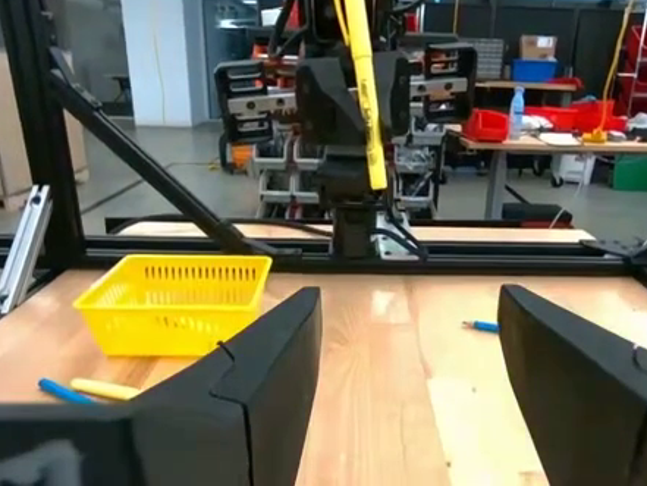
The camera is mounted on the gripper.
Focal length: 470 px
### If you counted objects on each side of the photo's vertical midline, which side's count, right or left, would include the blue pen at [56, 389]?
left

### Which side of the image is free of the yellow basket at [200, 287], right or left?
right

